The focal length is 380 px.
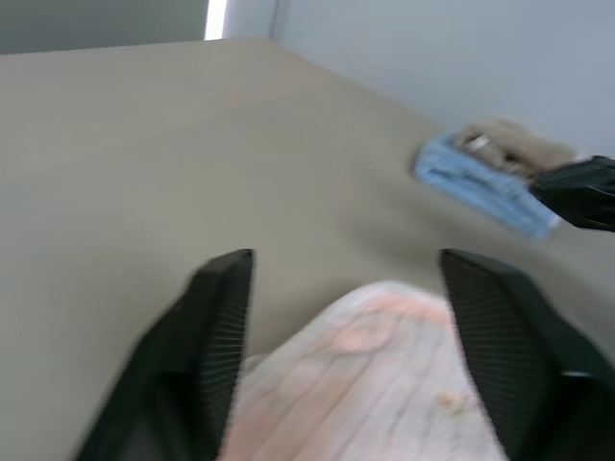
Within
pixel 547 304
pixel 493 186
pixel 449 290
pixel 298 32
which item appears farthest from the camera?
pixel 298 32

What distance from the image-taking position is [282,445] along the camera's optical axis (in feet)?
0.545

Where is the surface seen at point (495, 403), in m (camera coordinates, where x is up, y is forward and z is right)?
(-0.034, 0.075, 0.037)

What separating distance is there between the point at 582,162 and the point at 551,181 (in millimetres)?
26

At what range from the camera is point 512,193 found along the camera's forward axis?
39.9 centimetres

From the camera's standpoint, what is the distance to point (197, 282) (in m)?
0.077

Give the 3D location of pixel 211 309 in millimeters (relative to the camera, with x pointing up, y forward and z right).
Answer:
(-14, 70, -18)

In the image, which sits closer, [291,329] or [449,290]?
[449,290]

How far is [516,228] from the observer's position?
0.412m

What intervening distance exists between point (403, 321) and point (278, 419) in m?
0.106

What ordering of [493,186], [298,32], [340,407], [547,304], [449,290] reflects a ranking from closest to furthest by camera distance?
1. [547,304]
2. [449,290]
3. [340,407]
4. [493,186]
5. [298,32]

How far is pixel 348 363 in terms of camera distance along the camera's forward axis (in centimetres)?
20.8

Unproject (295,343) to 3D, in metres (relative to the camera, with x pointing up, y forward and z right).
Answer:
(-0.060, 0.206, -0.007)

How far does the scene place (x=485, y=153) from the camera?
1.346 feet

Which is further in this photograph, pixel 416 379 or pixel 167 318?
pixel 416 379

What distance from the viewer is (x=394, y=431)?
0.187 m

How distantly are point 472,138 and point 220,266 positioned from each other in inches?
16.40

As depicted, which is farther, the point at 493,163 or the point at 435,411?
the point at 493,163

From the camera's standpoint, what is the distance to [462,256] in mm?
94

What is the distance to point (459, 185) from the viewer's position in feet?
1.374

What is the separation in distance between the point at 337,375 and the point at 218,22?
796 millimetres

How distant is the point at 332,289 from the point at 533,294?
18.3 cm

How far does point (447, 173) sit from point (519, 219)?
9.1 cm
